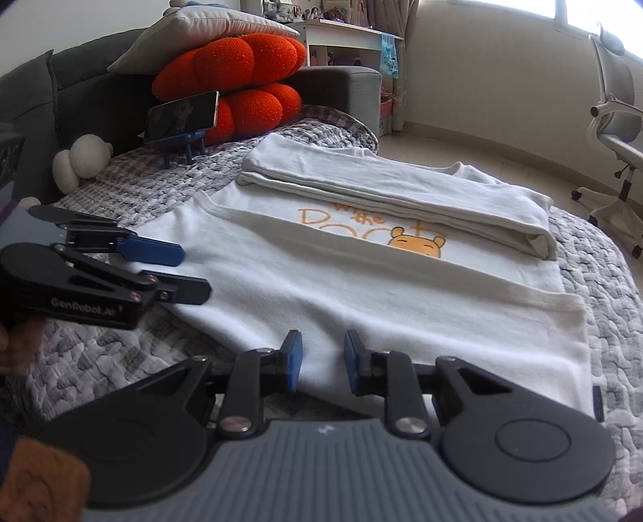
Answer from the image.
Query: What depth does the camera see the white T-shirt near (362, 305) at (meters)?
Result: 0.186 m.
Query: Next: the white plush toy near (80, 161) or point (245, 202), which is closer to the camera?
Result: Point (245, 202).
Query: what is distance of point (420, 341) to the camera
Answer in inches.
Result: 5.6 in.
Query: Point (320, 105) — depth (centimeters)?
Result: 67.7 cm.
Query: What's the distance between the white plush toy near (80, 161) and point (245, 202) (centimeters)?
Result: 50.0 cm.
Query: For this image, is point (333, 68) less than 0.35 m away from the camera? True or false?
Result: False.
